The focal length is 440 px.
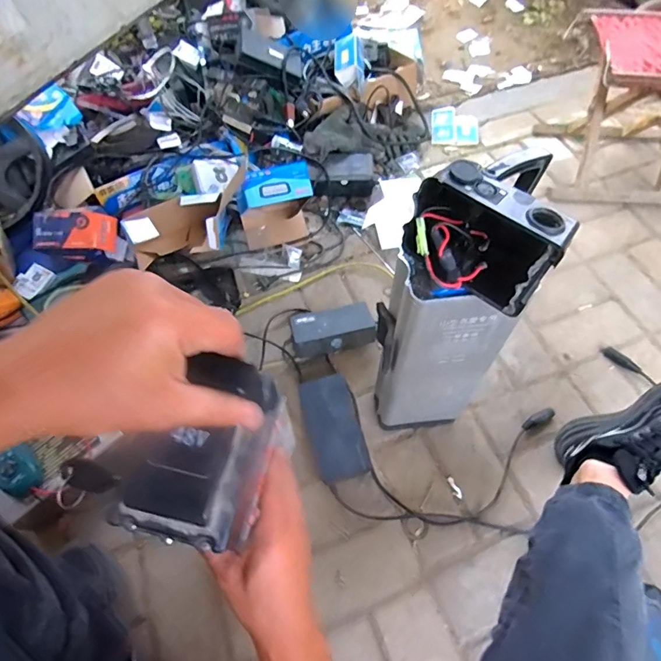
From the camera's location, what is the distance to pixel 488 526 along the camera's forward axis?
696 millimetres

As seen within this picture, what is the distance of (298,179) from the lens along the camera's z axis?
0.899 meters

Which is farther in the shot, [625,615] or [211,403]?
[625,615]

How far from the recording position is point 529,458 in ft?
2.445

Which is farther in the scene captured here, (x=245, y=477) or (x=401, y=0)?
(x=401, y=0)

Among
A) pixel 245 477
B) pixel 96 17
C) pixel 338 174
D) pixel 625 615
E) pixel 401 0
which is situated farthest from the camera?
pixel 401 0

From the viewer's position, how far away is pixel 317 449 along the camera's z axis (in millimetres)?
725

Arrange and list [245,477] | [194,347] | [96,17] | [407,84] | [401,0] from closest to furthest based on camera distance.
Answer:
[194,347]
[245,477]
[96,17]
[407,84]
[401,0]

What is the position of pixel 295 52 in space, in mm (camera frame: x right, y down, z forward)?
(-86, -690, 1093)

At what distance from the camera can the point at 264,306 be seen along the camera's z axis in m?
0.901

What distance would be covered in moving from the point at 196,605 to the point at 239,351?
1.850 feet

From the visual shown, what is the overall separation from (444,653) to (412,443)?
0.969ft

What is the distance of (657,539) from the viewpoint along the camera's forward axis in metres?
0.674

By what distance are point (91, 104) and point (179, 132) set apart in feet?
0.626

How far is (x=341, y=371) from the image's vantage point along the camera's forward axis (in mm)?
838

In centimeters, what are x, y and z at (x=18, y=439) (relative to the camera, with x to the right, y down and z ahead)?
(-14.2, 4.9, 20.1)

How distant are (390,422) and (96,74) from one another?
1.020 metres

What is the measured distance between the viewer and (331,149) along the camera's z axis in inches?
40.32

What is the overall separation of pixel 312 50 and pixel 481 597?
1.267 meters

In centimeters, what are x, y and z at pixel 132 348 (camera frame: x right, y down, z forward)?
(-9.0, 0.8, 20.1)

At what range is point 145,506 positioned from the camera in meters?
0.287

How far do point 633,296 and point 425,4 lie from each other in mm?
1276

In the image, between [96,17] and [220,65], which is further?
[220,65]
